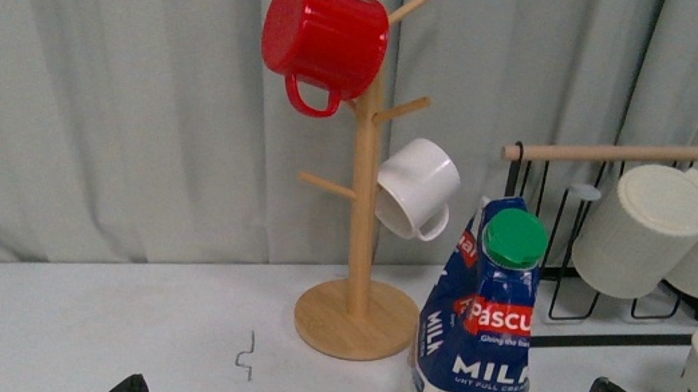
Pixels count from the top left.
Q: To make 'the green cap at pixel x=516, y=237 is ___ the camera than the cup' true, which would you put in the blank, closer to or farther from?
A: closer to
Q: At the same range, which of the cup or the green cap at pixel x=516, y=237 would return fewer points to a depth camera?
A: the green cap
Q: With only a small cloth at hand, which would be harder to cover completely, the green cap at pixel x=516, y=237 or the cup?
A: the cup
